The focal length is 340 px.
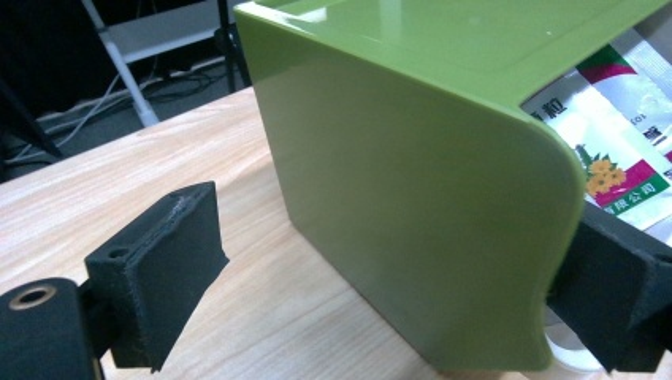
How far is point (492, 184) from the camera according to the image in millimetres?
73

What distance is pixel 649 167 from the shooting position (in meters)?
0.13

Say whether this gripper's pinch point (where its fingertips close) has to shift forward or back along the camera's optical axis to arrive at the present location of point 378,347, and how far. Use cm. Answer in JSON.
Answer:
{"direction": "forward", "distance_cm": 4.7}

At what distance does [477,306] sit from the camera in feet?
0.32

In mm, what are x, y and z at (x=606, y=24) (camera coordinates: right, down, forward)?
(70, -42, 88)

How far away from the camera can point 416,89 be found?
78mm

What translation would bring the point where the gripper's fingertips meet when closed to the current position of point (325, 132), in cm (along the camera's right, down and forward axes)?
(-1.4, -2.7, 1.1)

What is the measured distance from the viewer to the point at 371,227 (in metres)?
0.13

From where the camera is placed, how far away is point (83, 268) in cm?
21.0

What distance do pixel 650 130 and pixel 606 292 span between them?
0.10 meters

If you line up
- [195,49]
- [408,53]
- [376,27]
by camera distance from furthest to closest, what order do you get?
[195,49]
[376,27]
[408,53]

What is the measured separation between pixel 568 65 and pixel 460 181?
0.110 ft

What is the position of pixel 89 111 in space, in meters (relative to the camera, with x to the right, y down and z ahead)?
(-1.124, -0.358, 1.562)

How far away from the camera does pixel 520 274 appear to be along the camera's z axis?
0.260 feet

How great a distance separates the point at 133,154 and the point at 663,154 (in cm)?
34.2

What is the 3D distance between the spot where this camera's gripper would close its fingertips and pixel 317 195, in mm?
49

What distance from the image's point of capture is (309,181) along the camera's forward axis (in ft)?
0.52

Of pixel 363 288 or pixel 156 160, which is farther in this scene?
pixel 156 160

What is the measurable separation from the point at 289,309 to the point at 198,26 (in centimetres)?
161.6

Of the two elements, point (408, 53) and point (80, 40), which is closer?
point (408, 53)

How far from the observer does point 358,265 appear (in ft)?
0.52

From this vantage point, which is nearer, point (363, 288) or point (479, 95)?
point (479, 95)

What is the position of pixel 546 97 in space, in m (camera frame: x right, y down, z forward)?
(0.085, -0.037, 0.137)

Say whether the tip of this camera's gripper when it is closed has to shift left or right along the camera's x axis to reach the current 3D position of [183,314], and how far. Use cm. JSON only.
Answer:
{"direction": "left", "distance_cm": 4.5}

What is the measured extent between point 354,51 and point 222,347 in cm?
14.9

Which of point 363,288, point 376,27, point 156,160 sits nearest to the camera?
point 376,27

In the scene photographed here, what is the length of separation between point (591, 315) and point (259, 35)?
130 mm
